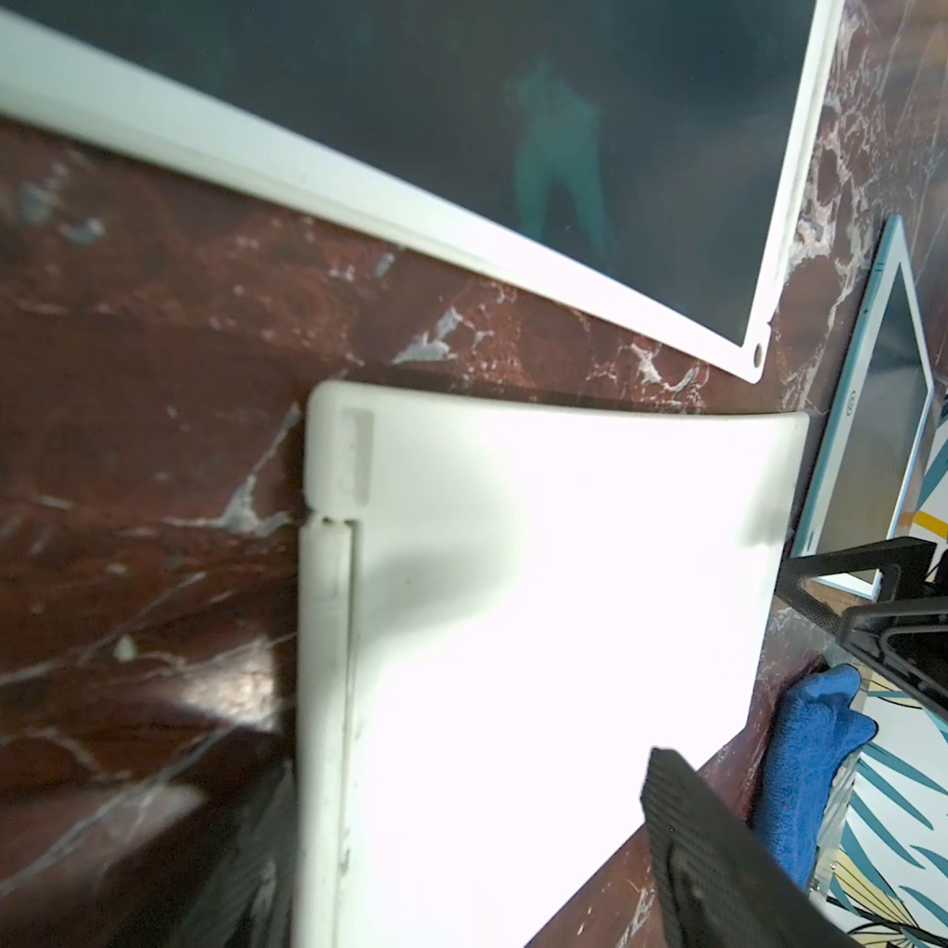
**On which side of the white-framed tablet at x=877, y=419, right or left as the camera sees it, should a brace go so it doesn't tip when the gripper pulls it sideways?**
Left

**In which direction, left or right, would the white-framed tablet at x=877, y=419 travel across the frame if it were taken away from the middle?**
Right

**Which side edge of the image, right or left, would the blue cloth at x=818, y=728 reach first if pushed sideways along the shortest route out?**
Right

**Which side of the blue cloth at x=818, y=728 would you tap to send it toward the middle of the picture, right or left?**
Right

